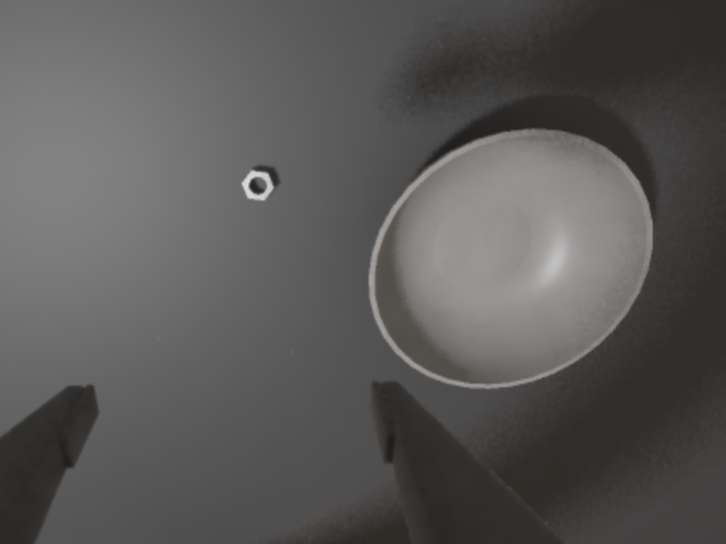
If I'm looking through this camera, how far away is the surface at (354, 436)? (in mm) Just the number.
408
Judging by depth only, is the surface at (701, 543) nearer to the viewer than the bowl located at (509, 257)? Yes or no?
no
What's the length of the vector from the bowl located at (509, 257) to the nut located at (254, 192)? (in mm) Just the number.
164
